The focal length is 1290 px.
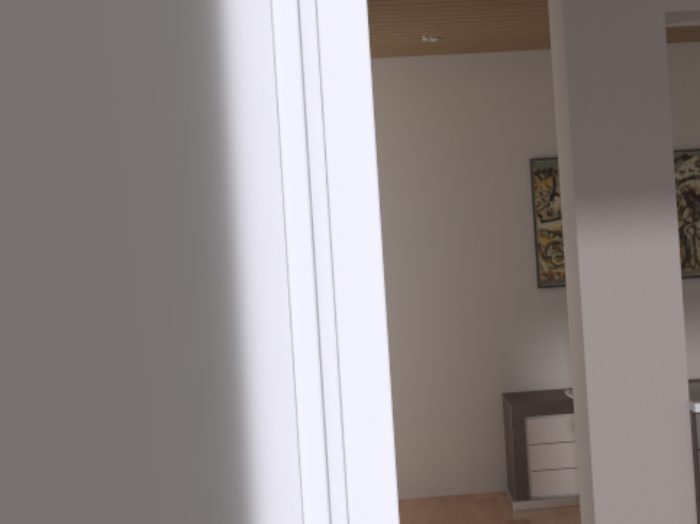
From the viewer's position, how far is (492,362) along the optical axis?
7877mm

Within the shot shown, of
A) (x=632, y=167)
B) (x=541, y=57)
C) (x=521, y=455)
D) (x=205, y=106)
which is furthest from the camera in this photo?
(x=541, y=57)

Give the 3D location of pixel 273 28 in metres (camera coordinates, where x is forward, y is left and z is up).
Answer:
(1.49, 0.09, 0.27)

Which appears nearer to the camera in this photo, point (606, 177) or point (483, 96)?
point (606, 177)

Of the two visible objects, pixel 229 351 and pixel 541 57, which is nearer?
pixel 229 351

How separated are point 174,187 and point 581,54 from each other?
12.0ft

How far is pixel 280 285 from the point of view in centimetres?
149

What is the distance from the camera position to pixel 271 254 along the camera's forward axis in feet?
4.90

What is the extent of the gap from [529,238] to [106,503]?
6.51m

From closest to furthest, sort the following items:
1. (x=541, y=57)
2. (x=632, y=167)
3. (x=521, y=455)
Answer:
(x=632, y=167)
(x=521, y=455)
(x=541, y=57)

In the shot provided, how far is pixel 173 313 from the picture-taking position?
4.92ft

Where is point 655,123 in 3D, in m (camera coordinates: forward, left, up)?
(4.90, -1.19, 0.54)

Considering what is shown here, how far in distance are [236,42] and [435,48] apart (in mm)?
6165

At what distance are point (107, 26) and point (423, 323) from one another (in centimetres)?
646

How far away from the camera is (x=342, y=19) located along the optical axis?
1.51 meters

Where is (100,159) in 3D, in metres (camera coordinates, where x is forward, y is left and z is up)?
(1.50, 0.28, 0.12)

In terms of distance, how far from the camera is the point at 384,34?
6893 millimetres

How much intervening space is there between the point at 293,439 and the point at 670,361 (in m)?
3.66

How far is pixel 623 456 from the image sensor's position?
4.93 meters

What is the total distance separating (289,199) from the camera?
4.91 ft

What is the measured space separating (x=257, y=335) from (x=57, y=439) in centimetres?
25

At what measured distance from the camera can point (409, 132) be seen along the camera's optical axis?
7.85 meters

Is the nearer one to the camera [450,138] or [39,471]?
[39,471]
